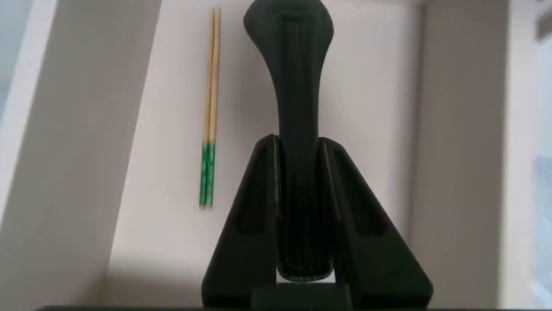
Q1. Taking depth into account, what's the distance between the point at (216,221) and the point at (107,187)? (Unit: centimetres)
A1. 11.8

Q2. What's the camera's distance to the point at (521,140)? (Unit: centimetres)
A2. 18.0

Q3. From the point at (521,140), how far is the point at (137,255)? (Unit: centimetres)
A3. 35.7

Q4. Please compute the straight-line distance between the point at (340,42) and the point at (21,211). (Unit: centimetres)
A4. 34.7

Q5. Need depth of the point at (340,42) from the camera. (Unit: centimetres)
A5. 35.2

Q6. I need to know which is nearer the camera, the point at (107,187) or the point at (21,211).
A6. point at (21,211)

